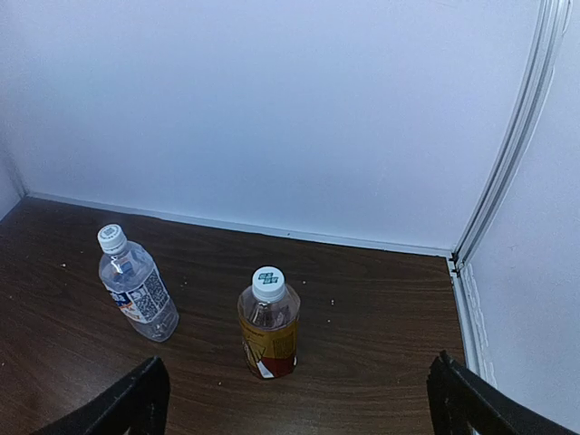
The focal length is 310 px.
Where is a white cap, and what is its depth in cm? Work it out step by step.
Position in the image: (268, 287)
Endpoints: (268, 266), (268, 302)
Size in pixels = 302 - 266 = 36 px
True size ~ 3.3 cm
Depth = focal length * true size / size in pixels = 310 * 3.3 / 36 = 28.4 cm
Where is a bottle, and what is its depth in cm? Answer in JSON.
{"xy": [128, 269], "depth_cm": 31.0}
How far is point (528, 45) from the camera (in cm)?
31.5
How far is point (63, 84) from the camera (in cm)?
46.4
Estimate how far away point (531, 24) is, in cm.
29.4
